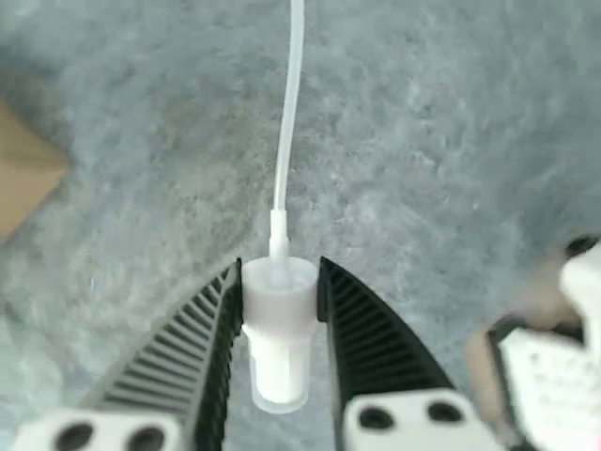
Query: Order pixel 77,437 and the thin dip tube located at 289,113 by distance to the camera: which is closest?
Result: pixel 77,437
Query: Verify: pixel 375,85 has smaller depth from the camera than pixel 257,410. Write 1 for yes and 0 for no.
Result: 1
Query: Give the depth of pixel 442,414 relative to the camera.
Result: 3.1 inches
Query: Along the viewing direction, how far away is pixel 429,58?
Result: 6.5 inches
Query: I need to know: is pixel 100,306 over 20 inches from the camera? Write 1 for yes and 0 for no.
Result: 0
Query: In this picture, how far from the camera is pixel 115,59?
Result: 6.8 inches
